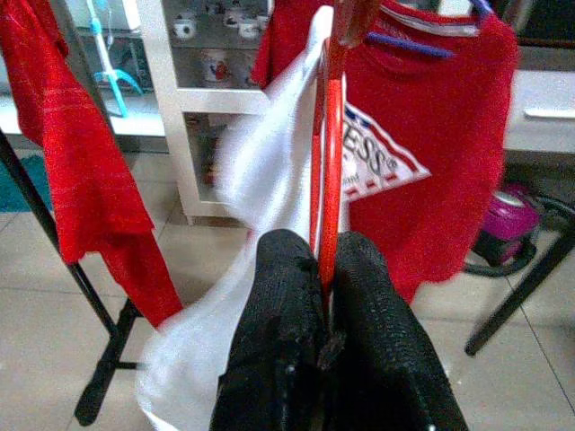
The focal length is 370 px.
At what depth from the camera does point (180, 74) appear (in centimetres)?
95.3

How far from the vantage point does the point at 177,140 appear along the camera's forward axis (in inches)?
41.29

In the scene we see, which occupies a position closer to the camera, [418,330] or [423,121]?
[418,330]

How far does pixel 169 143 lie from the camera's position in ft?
3.479

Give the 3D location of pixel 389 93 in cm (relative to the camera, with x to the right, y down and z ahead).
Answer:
(12.0, -13.9, 42.9)

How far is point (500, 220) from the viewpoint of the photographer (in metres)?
1.036

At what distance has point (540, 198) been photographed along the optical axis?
1.102 meters

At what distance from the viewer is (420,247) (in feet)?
1.599

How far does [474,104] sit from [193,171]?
0.878 m

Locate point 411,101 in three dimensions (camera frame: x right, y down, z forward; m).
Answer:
(0.143, -0.126, 0.418)

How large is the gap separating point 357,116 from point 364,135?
0.026m

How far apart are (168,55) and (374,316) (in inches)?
38.22

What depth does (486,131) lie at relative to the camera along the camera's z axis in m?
0.376

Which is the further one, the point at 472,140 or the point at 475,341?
the point at 475,341

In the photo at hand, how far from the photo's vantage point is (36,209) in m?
0.617

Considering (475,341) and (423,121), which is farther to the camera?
(475,341)

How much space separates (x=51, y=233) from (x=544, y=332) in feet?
3.774
